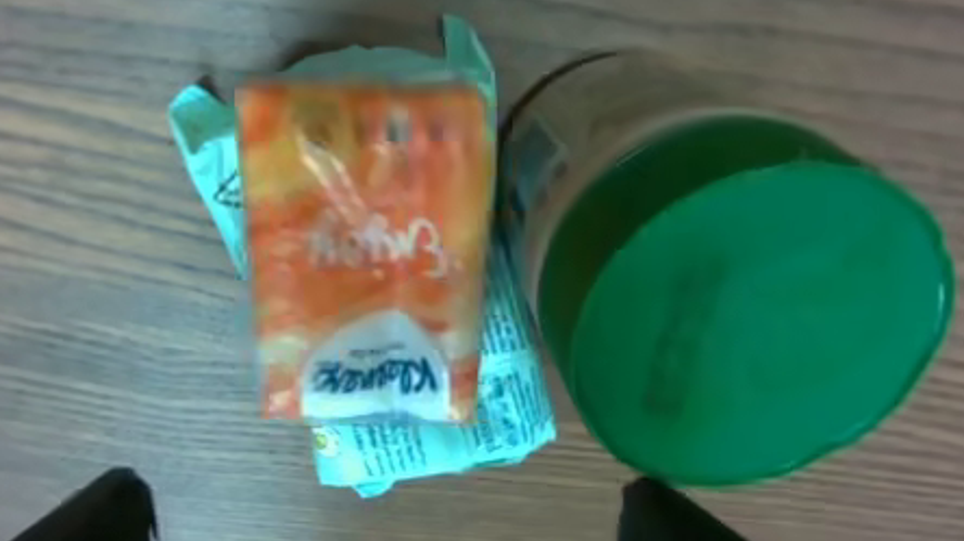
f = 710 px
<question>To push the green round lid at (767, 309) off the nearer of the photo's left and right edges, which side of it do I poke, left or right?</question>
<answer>Left</answer>
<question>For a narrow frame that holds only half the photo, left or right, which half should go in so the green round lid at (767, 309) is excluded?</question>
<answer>Left</answer>
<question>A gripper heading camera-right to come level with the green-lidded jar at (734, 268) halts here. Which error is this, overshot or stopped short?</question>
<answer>Stopped short</answer>
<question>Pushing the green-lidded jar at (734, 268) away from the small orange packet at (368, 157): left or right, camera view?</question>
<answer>Right</answer>
